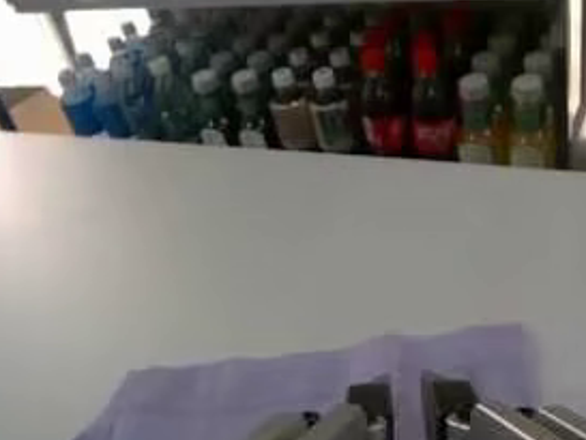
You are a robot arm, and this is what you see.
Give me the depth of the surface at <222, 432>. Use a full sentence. The depth of the surface at <222, 432> is 24.9 centimetres.
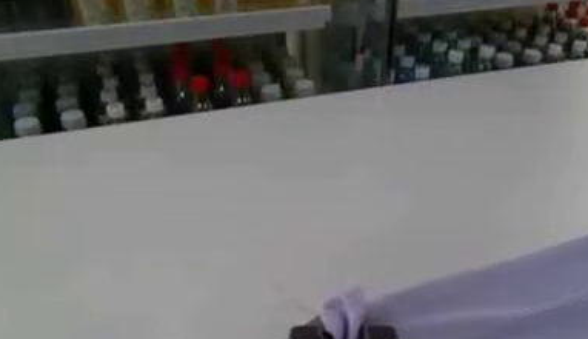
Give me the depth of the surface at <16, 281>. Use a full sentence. The depth of the surface at <16, 281> is 26.8 centimetres.
